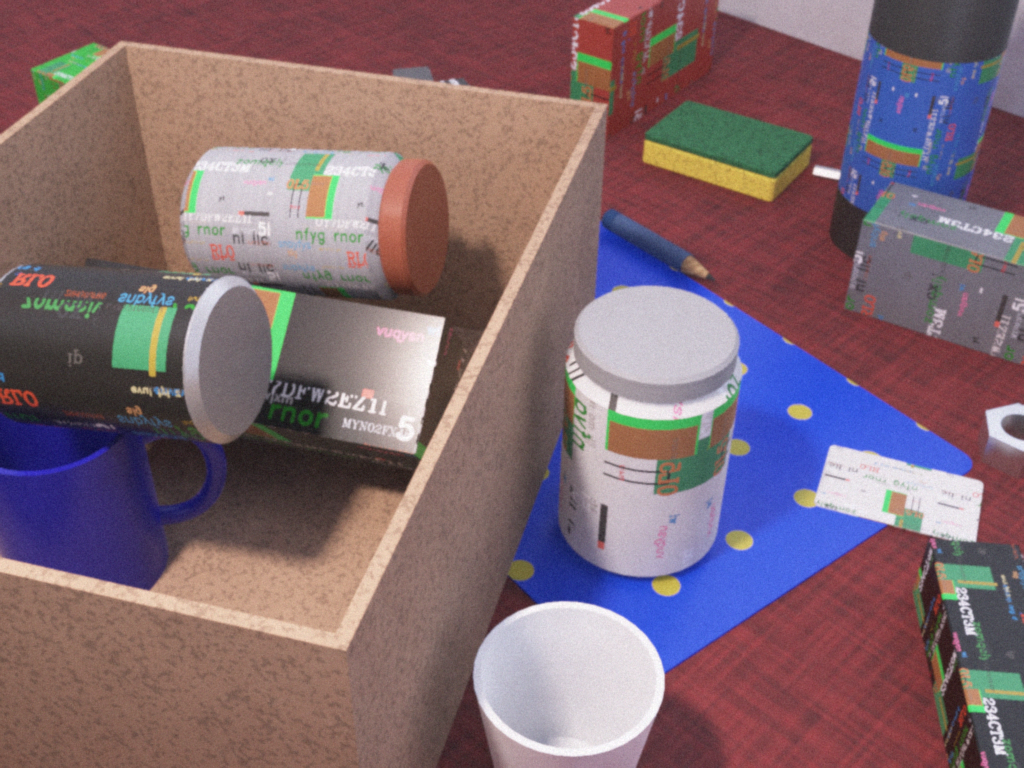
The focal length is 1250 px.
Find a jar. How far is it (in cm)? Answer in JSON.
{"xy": [647, 429], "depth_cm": 57.7}
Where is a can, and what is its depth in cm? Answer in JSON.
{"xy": [133, 351], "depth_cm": 52.0}
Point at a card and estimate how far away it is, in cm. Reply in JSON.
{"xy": [900, 494], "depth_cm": 69.5}
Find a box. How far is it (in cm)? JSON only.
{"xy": [640, 54], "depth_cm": 101.6}
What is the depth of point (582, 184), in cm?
66.1
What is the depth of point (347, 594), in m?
0.630
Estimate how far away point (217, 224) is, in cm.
65.3
